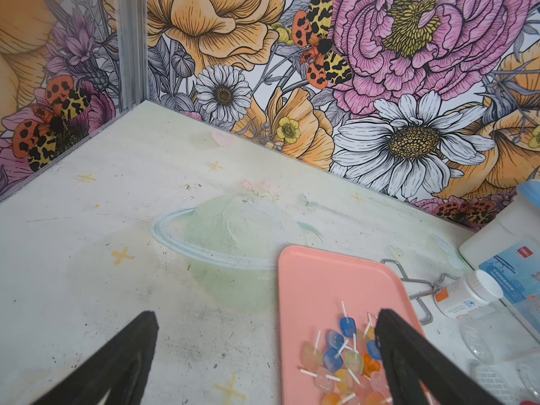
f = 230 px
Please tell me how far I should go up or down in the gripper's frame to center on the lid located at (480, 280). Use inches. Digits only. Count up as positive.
-6.8
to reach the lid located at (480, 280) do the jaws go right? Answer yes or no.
yes
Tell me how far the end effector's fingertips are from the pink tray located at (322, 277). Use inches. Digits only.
10.7
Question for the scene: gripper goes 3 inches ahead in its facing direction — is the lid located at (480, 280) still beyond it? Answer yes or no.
yes
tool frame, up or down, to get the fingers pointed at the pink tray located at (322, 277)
down
